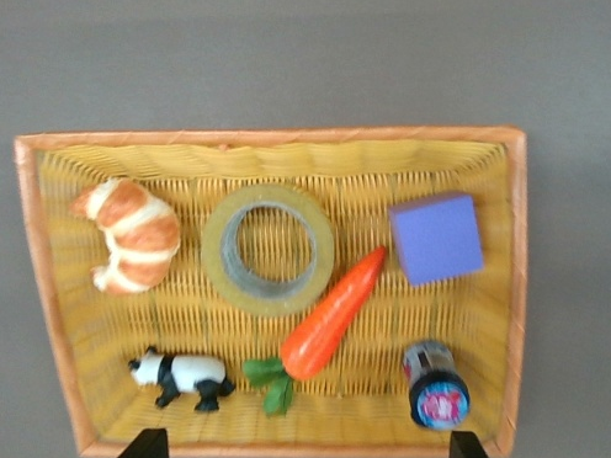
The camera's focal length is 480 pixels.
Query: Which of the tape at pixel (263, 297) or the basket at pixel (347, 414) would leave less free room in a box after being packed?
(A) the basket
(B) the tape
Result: A
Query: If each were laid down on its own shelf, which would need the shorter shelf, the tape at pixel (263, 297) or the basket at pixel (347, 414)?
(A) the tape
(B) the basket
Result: A
